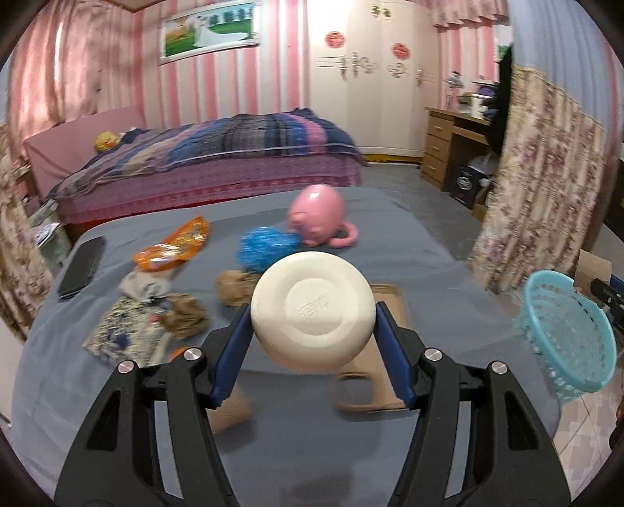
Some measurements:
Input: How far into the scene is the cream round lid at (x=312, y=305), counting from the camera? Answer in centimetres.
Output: The depth is 9.8cm.
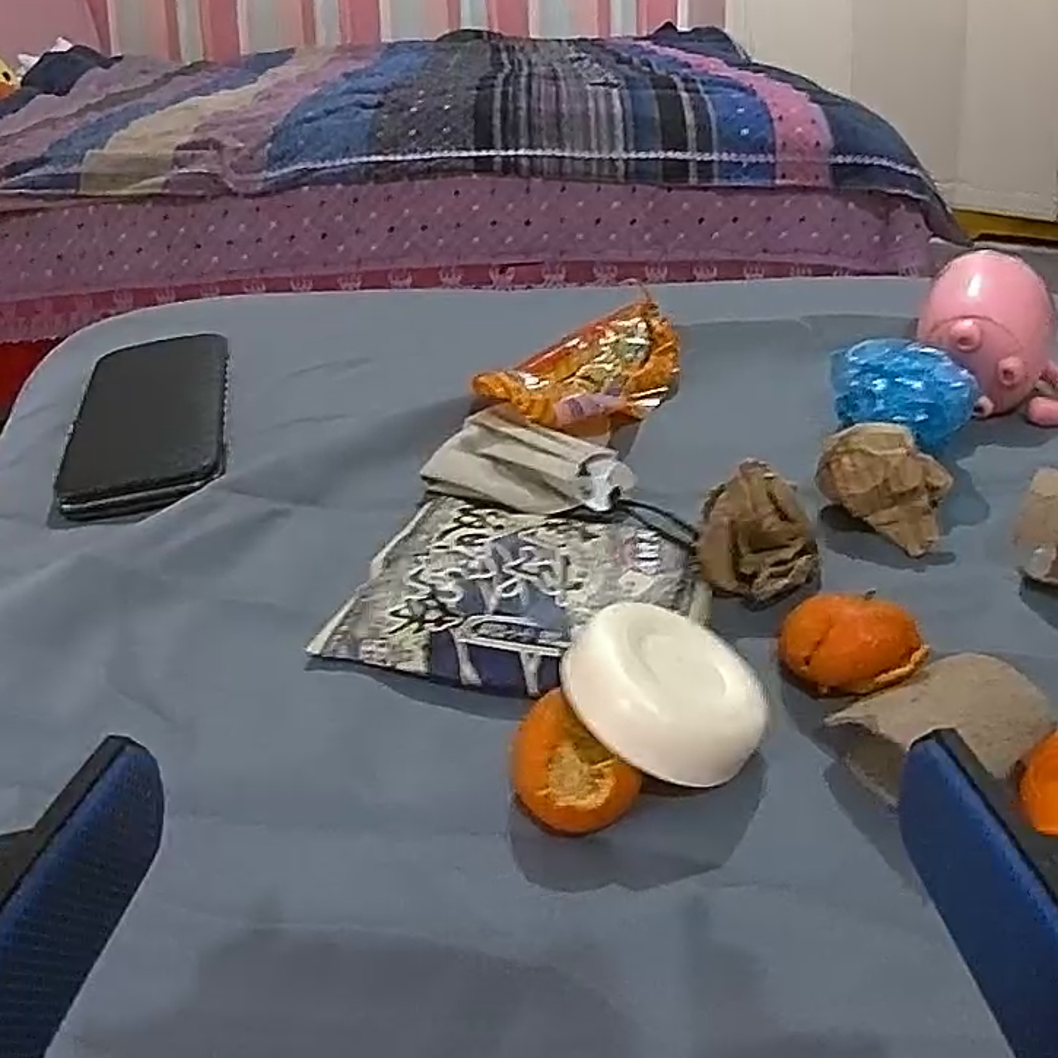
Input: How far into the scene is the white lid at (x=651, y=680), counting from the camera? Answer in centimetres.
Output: The depth is 23.9cm.
